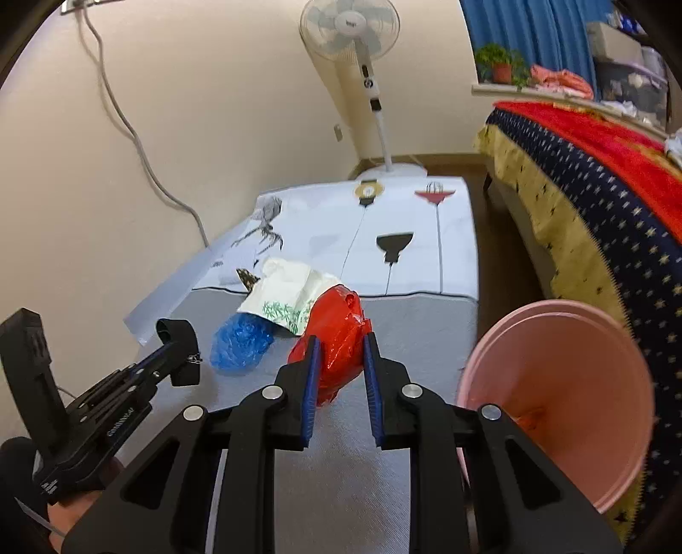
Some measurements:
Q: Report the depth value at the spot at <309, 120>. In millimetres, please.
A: 914mm
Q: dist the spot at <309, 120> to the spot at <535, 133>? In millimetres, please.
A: 827mm
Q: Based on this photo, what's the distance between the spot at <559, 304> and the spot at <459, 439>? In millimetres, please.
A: 274mm
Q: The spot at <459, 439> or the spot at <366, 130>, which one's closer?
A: the spot at <459, 439>
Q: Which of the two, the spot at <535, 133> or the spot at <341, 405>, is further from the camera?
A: the spot at <535, 133>
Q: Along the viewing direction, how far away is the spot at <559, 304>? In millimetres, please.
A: 224mm
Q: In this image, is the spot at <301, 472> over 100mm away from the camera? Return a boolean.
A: true
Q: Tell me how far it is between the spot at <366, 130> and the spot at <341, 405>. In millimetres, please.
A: 1527mm
